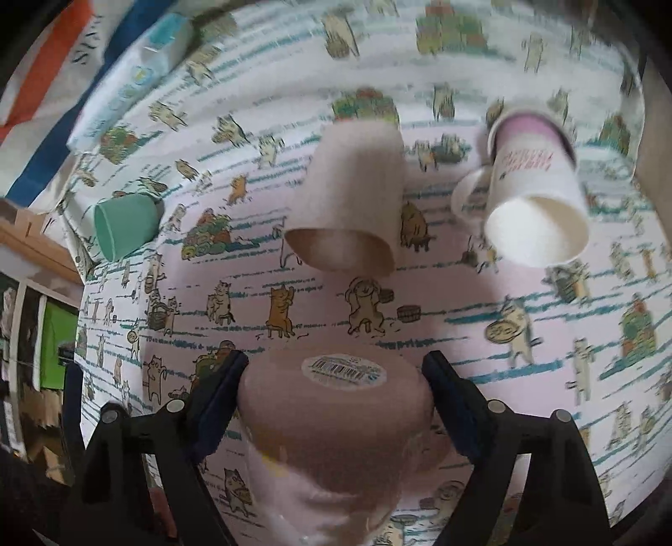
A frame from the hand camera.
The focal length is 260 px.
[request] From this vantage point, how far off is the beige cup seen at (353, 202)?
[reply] 13.9 cm.
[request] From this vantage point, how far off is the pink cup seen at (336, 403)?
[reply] 7.7 cm.
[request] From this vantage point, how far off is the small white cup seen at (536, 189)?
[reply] 10.4 cm.
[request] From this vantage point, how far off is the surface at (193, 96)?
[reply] 18.0 cm.
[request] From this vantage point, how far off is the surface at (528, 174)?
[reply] 11.0 cm.
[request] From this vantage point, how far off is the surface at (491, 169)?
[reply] 16.8 cm.
